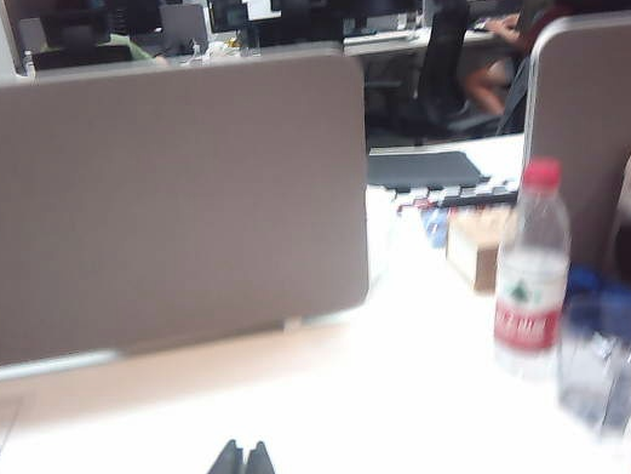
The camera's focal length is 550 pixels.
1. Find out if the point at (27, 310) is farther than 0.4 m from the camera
yes
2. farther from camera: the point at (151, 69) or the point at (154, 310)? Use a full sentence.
Of the two, the point at (151, 69) and the point at (154, 310), the farther is the point at (154, 310).
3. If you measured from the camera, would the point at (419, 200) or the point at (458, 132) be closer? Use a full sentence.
Between the point at (419, 200) and the point at (458, 132), the one closer to the camera is the point at (419, 200).
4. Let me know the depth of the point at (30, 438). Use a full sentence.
The range from the camera to the point at (30, 438) is 0.568 m.
